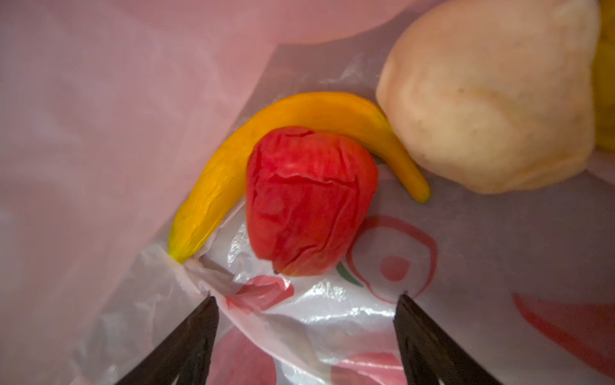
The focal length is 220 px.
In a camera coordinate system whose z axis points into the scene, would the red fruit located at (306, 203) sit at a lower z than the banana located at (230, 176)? Yes.
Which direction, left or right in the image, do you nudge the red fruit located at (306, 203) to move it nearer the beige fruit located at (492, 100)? Right.
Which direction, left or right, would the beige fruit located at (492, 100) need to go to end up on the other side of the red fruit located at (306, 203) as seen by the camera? Left.
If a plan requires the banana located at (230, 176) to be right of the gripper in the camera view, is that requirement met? No.
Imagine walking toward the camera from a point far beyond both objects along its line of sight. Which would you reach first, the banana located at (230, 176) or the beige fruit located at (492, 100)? The banana.
